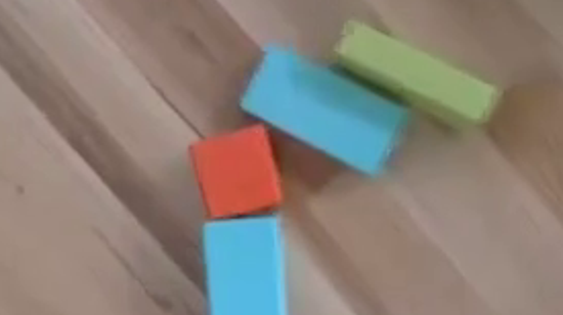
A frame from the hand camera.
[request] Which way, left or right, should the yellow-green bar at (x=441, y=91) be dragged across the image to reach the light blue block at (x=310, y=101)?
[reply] Left
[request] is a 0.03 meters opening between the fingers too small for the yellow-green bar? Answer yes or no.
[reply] No
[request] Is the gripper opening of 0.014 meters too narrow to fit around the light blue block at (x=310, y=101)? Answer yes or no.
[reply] Yes
